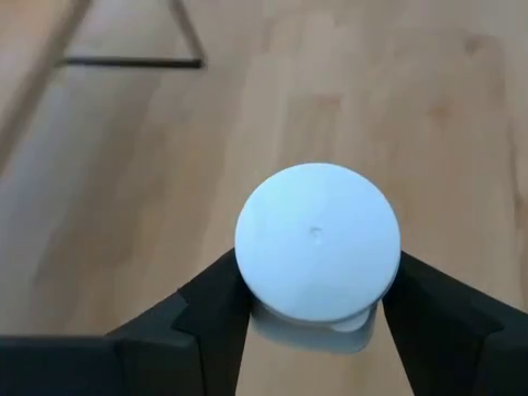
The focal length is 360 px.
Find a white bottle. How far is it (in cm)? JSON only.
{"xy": [318, 232], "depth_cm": 8.2}
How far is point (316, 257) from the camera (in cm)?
8.0
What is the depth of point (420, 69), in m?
0.328
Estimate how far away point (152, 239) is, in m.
0.297
